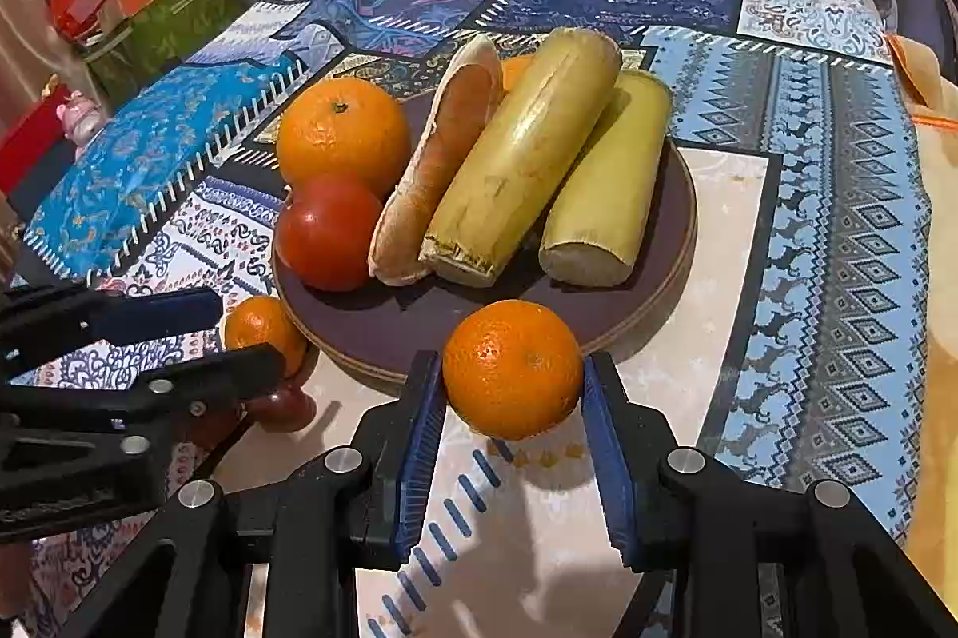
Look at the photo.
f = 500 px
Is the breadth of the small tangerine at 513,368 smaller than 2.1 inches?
Yes.
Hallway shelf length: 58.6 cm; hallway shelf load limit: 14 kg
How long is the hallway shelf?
The hallway shelf is 58.6 cm long.
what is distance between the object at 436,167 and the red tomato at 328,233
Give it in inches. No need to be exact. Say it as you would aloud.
Two inches.
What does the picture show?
A black gripper holds an orange citrus fruit in front of a dark plate of produce on a patterned tablecloth.
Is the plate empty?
No, it has food on it.
